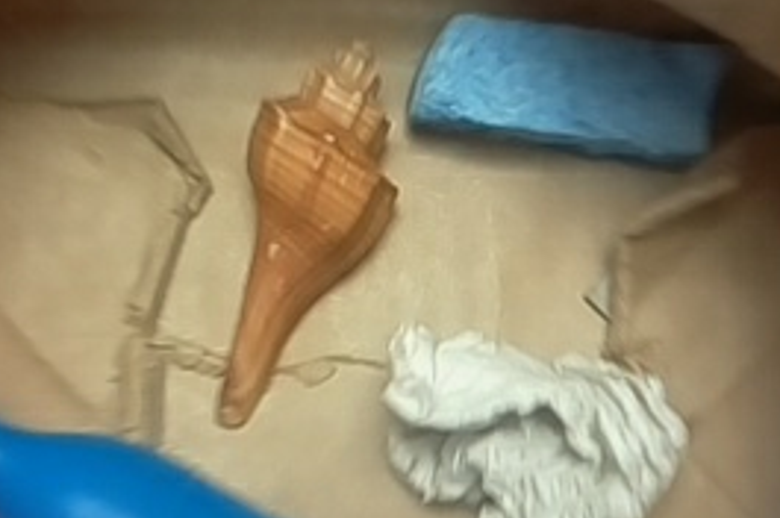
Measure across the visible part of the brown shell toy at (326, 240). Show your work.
Real size ≈ 2.7 cm
Opposite edges: (256, 232), (376, 246)
Apparent size = √((376 − 256)² + (246 − 232)²) = 121 px
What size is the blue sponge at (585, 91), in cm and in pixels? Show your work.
Real size ≈ 6.8 cm
Opposite edges: (420, 70), (709, 108)
Apparent size = √((709 − 420)² + (108 − 70)²) = 291 px
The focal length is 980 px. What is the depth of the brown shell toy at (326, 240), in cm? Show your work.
Distance = focal length × real size / apparent size = 980 × 2.7 / 121 = 21.9 cm
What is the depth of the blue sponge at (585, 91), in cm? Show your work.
Distance = focal length × real size / apparent size = 980 × 6.8 / 291 = 22.9 cm
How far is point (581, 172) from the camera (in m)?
0.23
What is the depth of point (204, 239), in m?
0.23
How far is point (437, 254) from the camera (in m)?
0.23
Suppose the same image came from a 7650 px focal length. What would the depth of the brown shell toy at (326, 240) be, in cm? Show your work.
Distance = focal length × real size / apparent size = 7650 × 2.7 / 121 = 170.7 cm
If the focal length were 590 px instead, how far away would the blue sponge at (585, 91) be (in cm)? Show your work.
Distance = focal length × real size / apparent size = 590 × 6.8 / 291 = 13.8 cm
